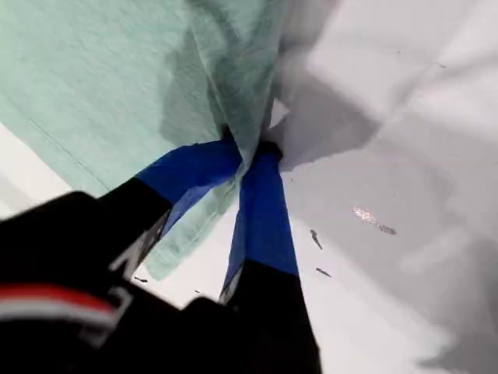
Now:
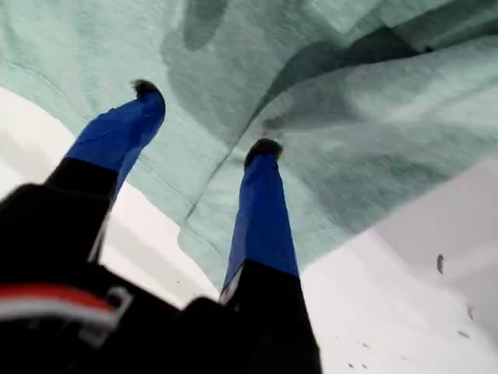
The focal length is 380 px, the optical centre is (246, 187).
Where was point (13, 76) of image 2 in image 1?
out of view
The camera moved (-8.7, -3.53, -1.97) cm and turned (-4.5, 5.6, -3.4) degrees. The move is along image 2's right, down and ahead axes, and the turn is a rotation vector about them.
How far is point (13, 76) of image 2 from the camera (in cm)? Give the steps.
Same point in image 1: out of view, so can't triangulate
Estimated depth ≈ 26.8 cm
